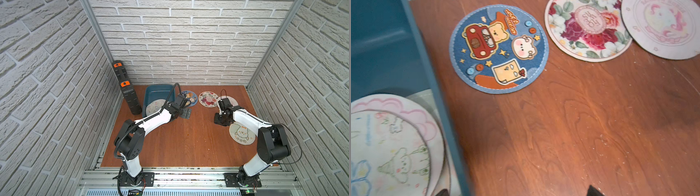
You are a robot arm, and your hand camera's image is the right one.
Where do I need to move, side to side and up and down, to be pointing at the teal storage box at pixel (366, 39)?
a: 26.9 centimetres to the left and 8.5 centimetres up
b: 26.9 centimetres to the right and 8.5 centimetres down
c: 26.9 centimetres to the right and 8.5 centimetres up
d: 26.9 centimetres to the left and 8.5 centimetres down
a
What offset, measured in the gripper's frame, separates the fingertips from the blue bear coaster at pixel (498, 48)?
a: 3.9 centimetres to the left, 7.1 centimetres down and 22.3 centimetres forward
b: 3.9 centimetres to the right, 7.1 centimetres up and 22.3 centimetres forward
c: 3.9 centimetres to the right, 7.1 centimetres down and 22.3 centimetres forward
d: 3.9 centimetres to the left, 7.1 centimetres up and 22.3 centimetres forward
d
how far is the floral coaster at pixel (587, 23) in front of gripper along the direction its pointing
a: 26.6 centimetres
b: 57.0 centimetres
a
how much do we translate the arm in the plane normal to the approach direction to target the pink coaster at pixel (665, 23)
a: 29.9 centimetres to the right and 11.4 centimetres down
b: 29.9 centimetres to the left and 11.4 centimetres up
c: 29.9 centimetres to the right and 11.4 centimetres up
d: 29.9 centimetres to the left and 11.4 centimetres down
c
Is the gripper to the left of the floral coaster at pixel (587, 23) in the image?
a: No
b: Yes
b
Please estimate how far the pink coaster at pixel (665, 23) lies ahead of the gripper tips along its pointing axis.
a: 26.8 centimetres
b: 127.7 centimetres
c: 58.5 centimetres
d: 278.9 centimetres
a
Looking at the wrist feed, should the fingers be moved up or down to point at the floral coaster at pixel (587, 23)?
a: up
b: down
a
